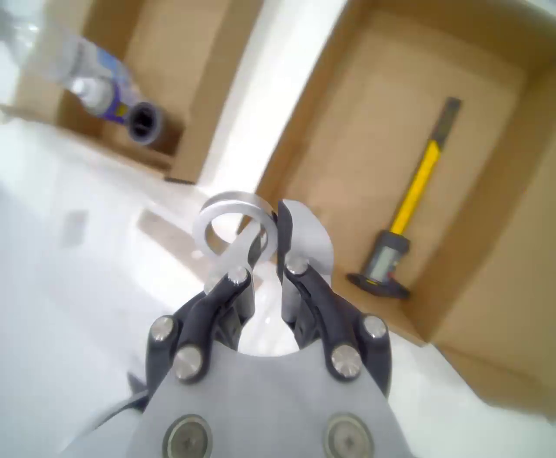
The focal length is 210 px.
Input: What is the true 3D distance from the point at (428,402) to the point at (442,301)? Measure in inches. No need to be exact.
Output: 7 inches
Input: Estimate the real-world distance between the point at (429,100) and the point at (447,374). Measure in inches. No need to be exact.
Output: 13 inches
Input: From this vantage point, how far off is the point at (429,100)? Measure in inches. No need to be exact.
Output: 9 inches
